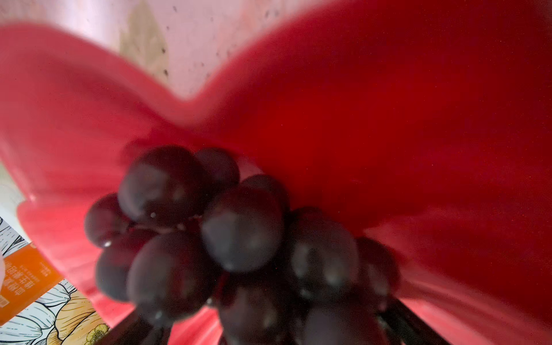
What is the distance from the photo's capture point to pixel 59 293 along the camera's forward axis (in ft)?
1.553

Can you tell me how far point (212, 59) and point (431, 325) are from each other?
0.141 metres

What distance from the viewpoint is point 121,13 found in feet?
0.243

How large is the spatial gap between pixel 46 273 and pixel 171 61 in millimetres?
279

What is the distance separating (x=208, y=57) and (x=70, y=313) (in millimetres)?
716

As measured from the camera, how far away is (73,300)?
0.487 meters

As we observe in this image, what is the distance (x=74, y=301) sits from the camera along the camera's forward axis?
1.597ft

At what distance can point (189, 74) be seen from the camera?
7.6 cm

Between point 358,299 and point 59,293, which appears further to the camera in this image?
point 59,293

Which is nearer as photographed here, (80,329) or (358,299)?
(358,299)

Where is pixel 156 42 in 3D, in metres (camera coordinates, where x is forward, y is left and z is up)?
(0.075, 0.044, 0.051)

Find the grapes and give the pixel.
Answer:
[239, 239]

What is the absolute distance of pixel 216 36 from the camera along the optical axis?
0.065 meters

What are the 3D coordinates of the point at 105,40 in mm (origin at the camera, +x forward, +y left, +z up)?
(82, 70, 57)

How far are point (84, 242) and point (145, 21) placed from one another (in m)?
0.116

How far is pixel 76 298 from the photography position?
49.1 cm

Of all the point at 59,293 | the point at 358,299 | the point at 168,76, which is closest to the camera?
the point at 358,299

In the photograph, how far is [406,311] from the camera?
0.071 m
